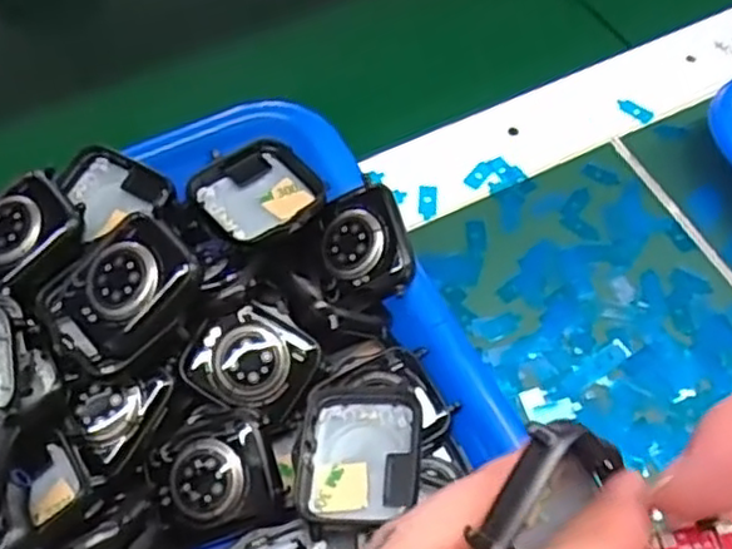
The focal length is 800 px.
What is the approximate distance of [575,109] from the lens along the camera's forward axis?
1.172 feet

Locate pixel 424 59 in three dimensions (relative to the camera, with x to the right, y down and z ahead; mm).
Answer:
(79, -289, 1072)

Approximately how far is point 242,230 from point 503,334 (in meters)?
0.106

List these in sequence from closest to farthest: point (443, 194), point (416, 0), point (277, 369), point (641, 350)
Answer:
1. point (277, 369)
2. point (641, 350)
3. point (443, 194)
4. point (416, 0)

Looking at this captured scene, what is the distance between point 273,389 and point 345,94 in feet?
2.959

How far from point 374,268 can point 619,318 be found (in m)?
0.101

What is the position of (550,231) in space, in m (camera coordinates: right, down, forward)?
(0.076, -0.018, 0.326)

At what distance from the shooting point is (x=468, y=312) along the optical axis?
309mm

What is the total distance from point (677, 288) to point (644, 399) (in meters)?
0.051

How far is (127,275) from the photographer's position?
10.09 inches

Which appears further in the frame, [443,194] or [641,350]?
[443,194]

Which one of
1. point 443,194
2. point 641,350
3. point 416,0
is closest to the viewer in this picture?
point 641,350

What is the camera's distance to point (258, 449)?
255 mm

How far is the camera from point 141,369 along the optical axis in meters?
0.269

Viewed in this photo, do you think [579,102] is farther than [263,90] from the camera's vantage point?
No

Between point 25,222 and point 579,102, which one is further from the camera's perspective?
point 579,102

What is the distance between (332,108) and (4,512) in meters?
0.955

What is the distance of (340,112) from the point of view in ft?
3.697

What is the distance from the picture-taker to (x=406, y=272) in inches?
11.02

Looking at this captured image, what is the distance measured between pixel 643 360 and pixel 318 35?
2.958ft

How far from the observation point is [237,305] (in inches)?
10.84

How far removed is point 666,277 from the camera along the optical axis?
1.035 ft

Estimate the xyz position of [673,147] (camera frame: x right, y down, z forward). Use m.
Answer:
(0.137, -0.057, 0.349)
